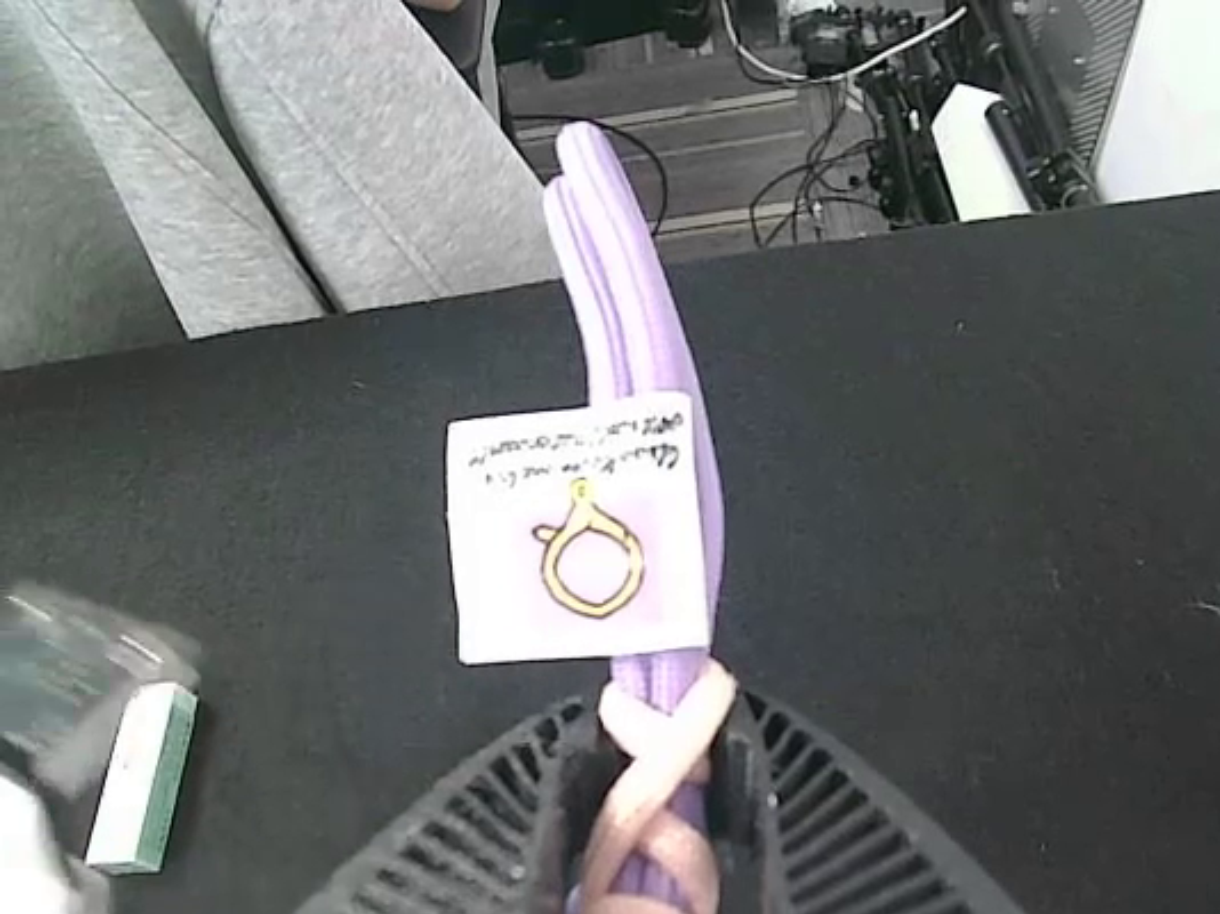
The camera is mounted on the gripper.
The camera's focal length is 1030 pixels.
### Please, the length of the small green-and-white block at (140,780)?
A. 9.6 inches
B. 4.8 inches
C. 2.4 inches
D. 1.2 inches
C

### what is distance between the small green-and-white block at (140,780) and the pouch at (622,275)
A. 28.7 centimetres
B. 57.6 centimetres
A

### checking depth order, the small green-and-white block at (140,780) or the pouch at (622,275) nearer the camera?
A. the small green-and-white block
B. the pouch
B

